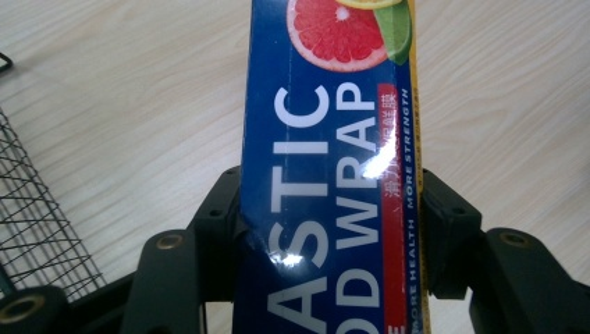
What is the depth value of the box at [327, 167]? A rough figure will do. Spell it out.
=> Three inches.
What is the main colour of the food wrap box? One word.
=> Blue
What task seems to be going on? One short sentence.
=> The gripper is holding or grasping a box of plastic food wrap above a table.
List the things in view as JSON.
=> ["plastic food wrap box", "black gripper fingers", "black wire mesh basket", "light wood-grain surface"]
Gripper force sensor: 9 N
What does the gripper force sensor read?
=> 9 N
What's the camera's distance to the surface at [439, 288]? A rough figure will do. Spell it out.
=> Three inches.
